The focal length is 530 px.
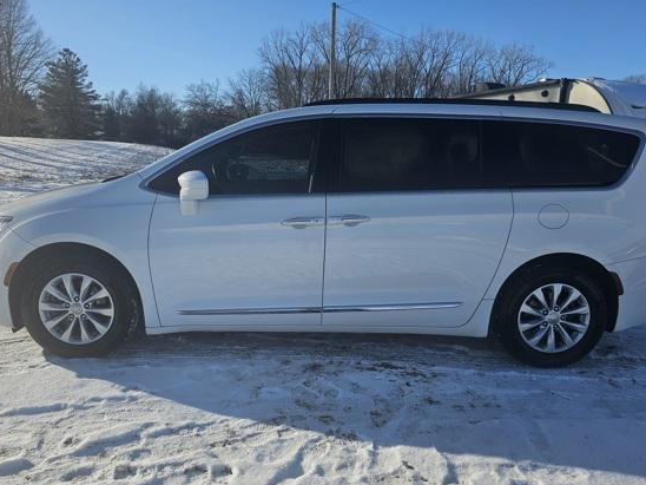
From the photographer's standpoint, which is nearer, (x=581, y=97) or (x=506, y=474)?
(x=506, y=474)

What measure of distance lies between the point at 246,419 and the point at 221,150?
1895 millimetres

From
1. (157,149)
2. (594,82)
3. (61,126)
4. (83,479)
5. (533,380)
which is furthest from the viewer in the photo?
(61,126)

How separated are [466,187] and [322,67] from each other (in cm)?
5461

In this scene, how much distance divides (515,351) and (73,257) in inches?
129

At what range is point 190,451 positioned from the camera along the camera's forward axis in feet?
9.18

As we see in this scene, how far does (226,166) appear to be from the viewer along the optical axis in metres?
3.87

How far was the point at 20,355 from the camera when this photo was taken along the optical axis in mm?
3886

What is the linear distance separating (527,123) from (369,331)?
1.90 meters

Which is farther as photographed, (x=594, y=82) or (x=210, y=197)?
(x=594, y=82)

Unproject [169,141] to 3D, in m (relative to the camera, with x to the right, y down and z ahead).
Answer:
(-22.78, -14.99, 79.13)

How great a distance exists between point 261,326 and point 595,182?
262cm

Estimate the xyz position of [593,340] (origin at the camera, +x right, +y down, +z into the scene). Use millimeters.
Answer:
(2002, 724, 3904)

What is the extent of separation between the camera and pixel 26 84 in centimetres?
6521

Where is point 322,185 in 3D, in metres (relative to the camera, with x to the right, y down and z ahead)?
(0.00, -0.40, 3.77)

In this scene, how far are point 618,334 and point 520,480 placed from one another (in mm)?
2643

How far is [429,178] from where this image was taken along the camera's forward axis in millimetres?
3801

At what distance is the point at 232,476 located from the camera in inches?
103

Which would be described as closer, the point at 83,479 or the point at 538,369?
the point at 83,479

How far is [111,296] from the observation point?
12.4ft

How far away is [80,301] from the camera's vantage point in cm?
380

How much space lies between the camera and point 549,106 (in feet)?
13.1

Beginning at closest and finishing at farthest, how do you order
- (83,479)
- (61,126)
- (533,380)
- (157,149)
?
(83,479), (533,380), (157,149), (61,126)
